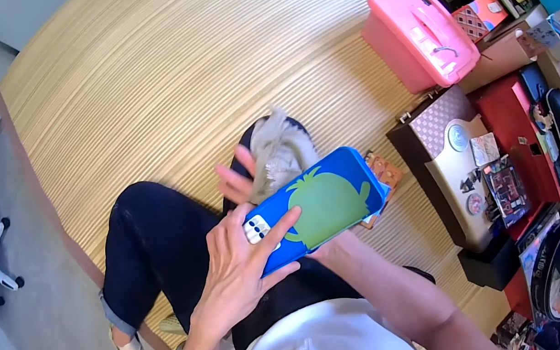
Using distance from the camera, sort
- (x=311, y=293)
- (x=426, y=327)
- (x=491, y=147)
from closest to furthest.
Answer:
(x=426, y=327) < (x=311, y=293) < (x=491, y=147)

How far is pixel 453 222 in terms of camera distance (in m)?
0.57

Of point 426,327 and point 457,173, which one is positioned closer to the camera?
point 426,327

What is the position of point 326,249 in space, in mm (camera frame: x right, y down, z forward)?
(59, 92, 339)

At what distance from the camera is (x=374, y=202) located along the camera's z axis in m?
0.28

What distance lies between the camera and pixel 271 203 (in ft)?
1.07

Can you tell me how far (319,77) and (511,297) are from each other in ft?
2.88

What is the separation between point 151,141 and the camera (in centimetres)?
60.4

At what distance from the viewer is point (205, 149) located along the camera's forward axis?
0.61m

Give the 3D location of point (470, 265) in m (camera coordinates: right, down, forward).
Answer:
(0.511, 0.220, 0.594)

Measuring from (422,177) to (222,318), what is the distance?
1.734ft

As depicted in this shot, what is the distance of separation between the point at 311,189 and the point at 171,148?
41.7cm

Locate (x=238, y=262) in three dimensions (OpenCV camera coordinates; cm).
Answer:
(-4.9, 10.2, 31.7)

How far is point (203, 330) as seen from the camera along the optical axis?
0.29 m

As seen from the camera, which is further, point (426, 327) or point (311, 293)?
point (311, 293)

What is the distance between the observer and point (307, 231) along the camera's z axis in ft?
1.03

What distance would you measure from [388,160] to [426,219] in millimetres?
178

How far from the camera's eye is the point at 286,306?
14.79 inches

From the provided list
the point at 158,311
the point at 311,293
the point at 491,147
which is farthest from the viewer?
the point at 158,311

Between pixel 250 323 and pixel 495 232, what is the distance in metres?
0.58

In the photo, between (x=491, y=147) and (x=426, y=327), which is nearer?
(x=426, y=327)

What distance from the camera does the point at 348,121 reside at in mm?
612

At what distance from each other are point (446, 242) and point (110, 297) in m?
0.84
